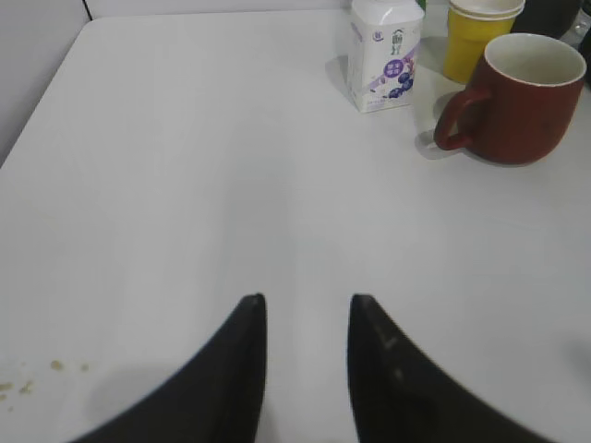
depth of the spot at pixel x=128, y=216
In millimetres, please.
375
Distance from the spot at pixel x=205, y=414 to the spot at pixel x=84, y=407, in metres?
0.254
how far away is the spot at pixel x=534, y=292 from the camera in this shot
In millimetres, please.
316
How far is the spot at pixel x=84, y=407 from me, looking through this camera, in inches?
10.9
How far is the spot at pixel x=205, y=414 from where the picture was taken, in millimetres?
67
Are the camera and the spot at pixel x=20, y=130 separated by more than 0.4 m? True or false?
True.
